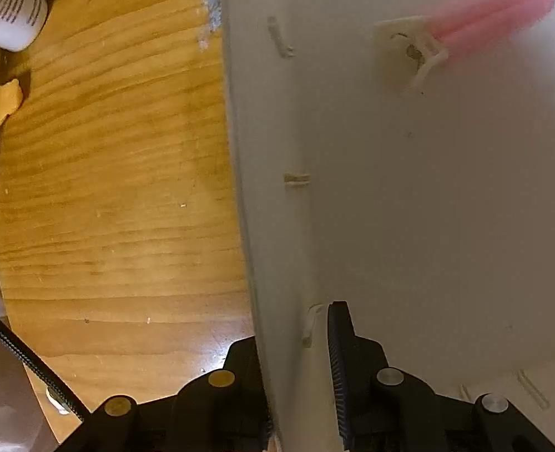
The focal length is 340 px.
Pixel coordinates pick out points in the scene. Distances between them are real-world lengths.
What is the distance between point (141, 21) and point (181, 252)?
0.22 metres

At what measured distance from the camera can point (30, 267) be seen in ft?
0.99

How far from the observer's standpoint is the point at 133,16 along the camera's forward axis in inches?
10.22

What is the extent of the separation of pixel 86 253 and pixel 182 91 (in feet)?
0.57

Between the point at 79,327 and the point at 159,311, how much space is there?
10.7cm

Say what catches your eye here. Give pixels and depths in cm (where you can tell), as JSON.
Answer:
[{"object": "wooden table", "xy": [109, 187], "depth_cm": 27.8}, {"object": "white bin", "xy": [469, 215]}]

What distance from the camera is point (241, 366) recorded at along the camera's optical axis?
88 mm

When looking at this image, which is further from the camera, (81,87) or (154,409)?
(81,87)

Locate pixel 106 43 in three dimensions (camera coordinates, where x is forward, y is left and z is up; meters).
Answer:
(0.265, 0.168, 0.175)

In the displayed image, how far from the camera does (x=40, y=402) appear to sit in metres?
0.32

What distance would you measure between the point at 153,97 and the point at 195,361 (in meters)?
0.23

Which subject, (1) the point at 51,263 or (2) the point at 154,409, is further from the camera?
(1) the point at 51,263

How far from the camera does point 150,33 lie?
260 mm

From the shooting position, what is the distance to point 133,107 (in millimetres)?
268

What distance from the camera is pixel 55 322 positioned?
0.998 feet

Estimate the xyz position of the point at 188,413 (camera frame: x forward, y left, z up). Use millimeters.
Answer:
(67, 21, -42)

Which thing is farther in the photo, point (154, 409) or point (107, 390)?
point (107, 390)

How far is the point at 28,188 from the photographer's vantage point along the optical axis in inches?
11.46
